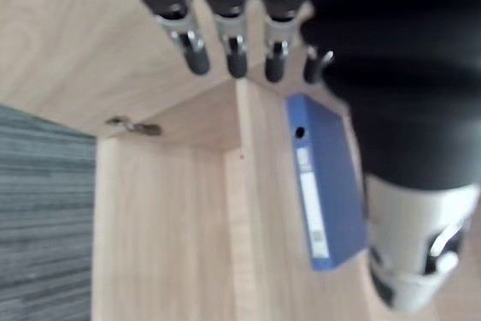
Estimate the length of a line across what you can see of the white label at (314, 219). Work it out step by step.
Real size ~ 13.9 cm
Opposite edges: (306, 172), (321, 257)
Size in pixels = sqrt((321 - 306)**2 + (257 - 172)**2) = 86 px
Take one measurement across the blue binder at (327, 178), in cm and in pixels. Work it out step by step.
Real size ~ 29.2 cm
Opposite edges: (316, 103), (341, 262)
Size in pixels = sqrt((341 - 316)**2 + (262 - 103)**2) = 161 px
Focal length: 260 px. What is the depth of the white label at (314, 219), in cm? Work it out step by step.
Distance from the camera = focal length * real size / size in pixels = 260 * 13.9 / 86 = 42.0 cm
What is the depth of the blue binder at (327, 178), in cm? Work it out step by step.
Distance from the camera = focal length * real size / size in pixels = 260 * 29.2 / 161 = 47.2 cm
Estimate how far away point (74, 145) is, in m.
0.586
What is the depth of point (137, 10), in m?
0.274
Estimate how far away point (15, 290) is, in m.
0.451
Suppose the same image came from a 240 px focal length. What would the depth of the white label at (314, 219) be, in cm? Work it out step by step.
Distance from the camera = focal length * real size / size in pixels = 240 * 13.9 / 86 = 38.8 cm
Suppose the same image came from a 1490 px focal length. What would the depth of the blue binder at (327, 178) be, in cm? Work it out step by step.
Distance from the camera = focal length * real size / size in pixels = 1490 * 29.2 / 161 = 270.2 cm
